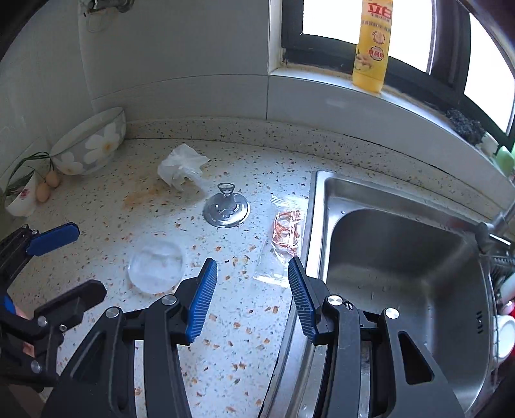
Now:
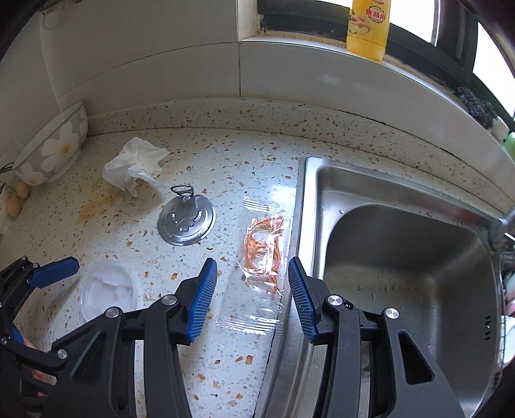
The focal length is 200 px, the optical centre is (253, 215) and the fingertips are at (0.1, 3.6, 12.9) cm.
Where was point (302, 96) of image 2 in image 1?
[315, 122]
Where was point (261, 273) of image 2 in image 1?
[285, 246]
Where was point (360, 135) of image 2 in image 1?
[360, 154]
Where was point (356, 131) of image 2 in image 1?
[356, 152]
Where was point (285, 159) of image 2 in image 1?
[301, 171]
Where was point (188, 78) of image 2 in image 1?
[225, 100]
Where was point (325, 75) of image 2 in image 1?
[333, 105]
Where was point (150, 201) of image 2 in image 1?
[195, 195]
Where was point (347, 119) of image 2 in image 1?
[350, 141]
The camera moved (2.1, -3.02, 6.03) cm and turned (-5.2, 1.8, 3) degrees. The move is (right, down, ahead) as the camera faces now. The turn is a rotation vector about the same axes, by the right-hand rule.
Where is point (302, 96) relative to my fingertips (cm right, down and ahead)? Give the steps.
In image 1: (315, 122)
Lens distortion: too large to triangulate
Depth by eye: about 21.3 cm
Right of the camera: about 6.1 cm
Down from the camera: about -14.9 cm
From the fingertips = (right, down, depth) - fingertips = (6.1, -14.9, 21.3) - (0.1, 3.6, 12.9) = (6.0, -18.5, 8.4) cm
Would closing now pinch that exact spot? no
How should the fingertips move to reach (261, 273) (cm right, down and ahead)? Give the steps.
In image 1: (285, 246)
Lens distortion: small
Corrected for the turn = (285, 246) rotated by (5.2, -1.8, -3) degrees = (279, 226)
Disparity in y = 226 - 273 = -47 px
Pixels from centre = 226 - 215 = 11 px
Depth = (focal length * move down - pixels from centre * move ahead) / disparity = (200 * (-3.02) - 11 * 6.03) / (-47) = (-604 - 66.33) / (-47) = -670.33 / (-47) = 14.3 cm
Right of the camera: about 0.5 cm
Down from the camera: about 4.3 cm
From the fingertips = (right, down, depth) - fingertips = (0.5, 4.3, 14.3) - (0.1, 3.6, 12.9) = (0.4, 0.7, 1.4) cm
Would closing now pinch that exact spot? maybe
